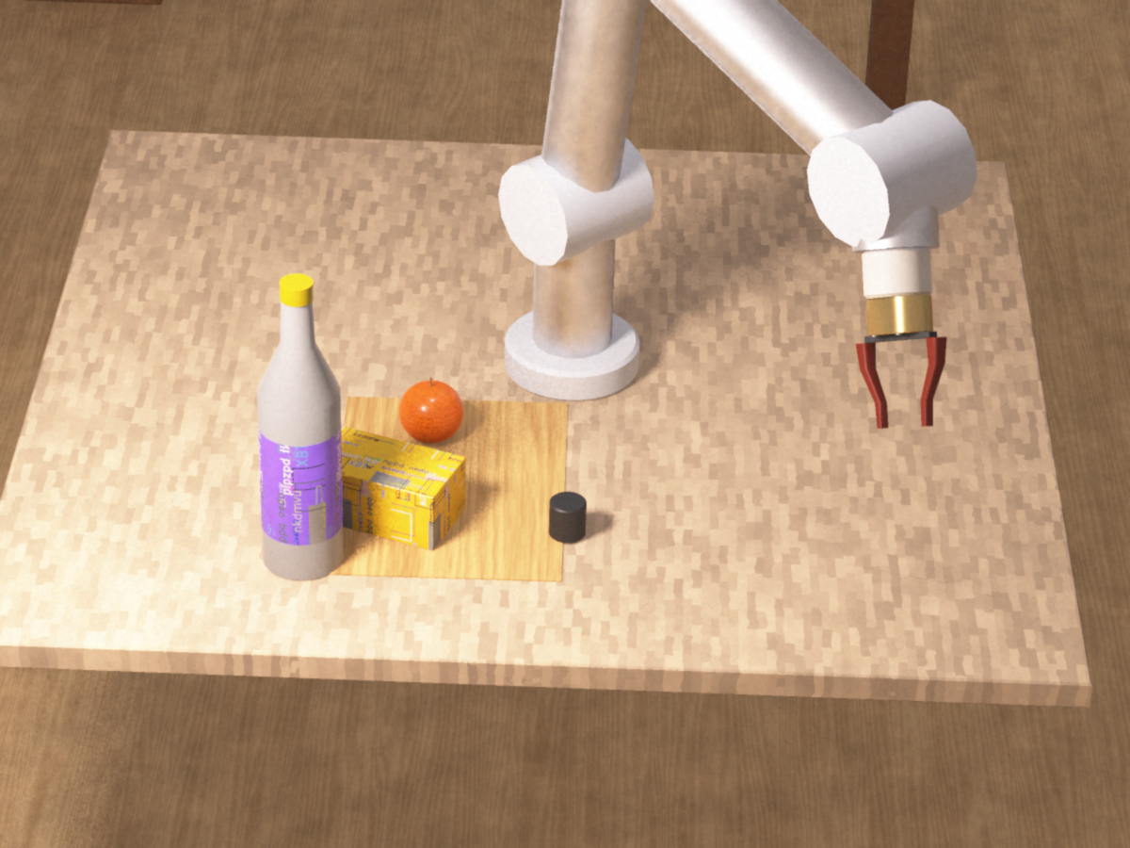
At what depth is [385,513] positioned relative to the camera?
315.8 cm

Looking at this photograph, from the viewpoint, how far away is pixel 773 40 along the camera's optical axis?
119.90 inches

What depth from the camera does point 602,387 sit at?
11.086ft

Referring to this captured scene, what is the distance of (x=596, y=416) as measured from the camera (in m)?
3.361

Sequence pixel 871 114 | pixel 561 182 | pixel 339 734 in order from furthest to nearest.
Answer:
1. pixel 339 734
2. pixel 561 182
3. pixel 871 114

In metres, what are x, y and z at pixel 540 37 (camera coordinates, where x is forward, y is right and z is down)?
(5.596, -0.040, -0.647)

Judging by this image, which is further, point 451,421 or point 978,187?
point 978,187

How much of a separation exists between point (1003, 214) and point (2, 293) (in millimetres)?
1742

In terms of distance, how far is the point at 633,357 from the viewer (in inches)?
133.74

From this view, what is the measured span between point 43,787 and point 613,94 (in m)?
1.240

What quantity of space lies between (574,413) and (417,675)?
434 millimetres

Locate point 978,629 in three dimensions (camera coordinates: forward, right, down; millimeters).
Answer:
(3079, 381, 189)

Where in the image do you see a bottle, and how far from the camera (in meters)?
(299, 447), 3.033 meters

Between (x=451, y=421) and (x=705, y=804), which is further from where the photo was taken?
(x=705, y=804)

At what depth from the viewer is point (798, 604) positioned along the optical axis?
310.5 cm

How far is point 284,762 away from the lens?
3.994 metres

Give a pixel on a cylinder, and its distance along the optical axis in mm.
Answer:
[567, 517], 3157 mm

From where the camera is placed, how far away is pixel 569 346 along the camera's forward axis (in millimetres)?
3377

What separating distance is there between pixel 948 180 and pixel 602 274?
1.458 ft
